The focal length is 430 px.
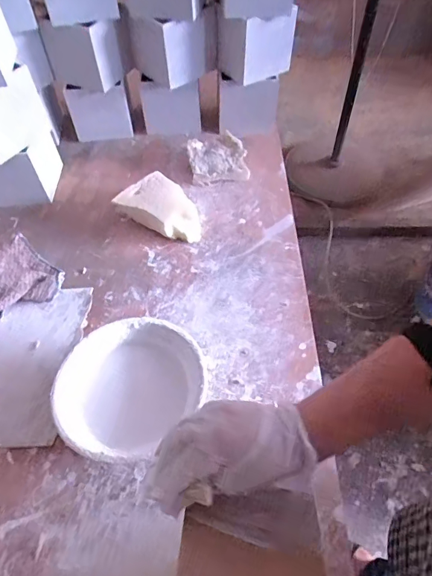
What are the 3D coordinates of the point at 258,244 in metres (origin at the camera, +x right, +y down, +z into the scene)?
(0.069, -0.070, 0.691)

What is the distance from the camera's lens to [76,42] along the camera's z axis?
0.755 m

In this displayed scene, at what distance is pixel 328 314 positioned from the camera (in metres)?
1.375

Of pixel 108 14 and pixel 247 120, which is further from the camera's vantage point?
pixel 247 120

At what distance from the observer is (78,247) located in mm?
683

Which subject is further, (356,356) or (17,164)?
(356,356)

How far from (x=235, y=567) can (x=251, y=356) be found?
0.920 ft

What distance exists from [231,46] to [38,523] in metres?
0.793

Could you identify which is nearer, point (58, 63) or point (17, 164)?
point (17, 164)

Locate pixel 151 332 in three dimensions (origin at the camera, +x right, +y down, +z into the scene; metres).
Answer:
(-0.082, 0.057, 0.542)

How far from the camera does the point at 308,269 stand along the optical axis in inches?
56.19

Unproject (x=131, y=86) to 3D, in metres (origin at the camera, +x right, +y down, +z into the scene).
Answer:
(-0.166, -0.397, 0.842)

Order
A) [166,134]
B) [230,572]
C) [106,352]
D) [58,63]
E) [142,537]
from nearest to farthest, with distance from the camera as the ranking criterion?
[230,572] → [142,537] → [106,352] → [58,63] → [166,134]

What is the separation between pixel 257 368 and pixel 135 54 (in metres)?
0.618

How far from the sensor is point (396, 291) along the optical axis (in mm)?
1360

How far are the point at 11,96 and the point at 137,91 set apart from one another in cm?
24.3

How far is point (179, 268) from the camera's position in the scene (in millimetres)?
665

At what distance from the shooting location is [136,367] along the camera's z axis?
53.6 cm

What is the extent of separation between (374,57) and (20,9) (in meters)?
1.097

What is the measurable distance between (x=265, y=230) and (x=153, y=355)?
292 millimetres

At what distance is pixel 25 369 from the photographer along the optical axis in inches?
21.93

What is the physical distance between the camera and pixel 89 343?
1.737 ft

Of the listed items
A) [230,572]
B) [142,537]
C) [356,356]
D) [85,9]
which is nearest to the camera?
[230,572]
